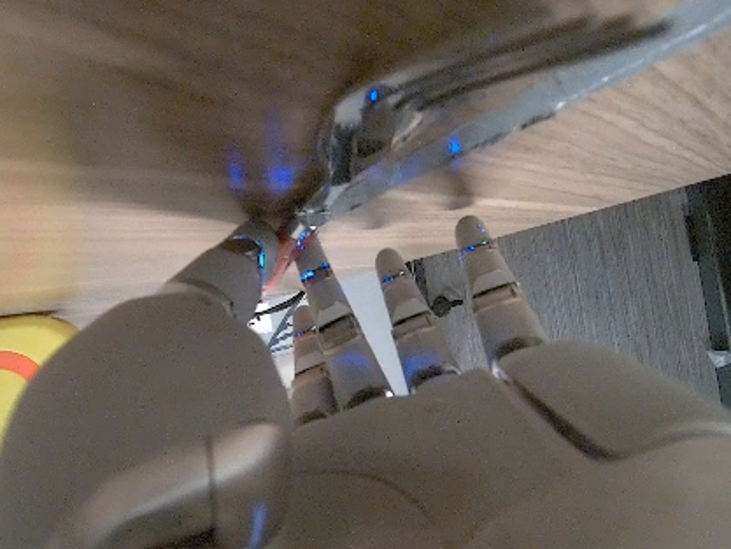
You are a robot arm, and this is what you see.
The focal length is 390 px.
Which is at a greater distance from the camera, the point at column 546, row 88 or the point at column 35, row 311?
Answer: the point at column 35, row 311
How far is the point at column 155, row 176 from where the picture was taken, in metres? A rough figure will do.
Answer: 0.09 m
Is the camera closer to the shiny metal fork near column 514, row 71 than to the point at column 260, row 67? (yes/no)
Answer: no
What is the depth value of the point at column 633, row 181, in metres? A rough figure will do.
Answer: 0.22 m
which one closer to camera, the point at column 602, row 134 or the point at column 197, row 100?
Answer: the point at column 197, row 100
Based on this photo, what's the distance between the point at column 155, row 176 and the shiny metal fork near column 514, row 71, in metres? A rough figure will do.
Answer: 0.08 m
